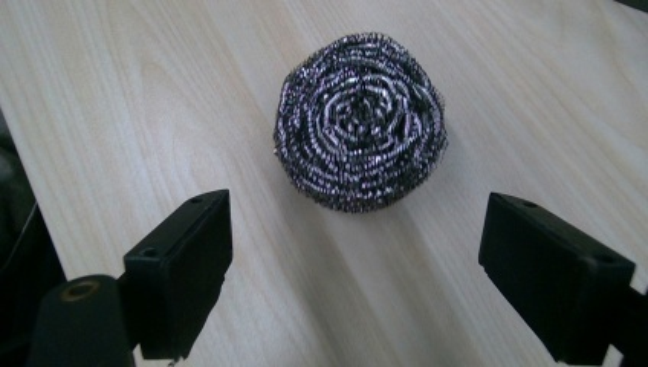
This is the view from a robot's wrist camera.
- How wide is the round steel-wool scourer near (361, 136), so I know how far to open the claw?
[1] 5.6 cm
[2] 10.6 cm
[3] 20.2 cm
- [1]
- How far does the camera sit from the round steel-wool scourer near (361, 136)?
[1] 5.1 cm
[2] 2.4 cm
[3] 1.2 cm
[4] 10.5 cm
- [4]
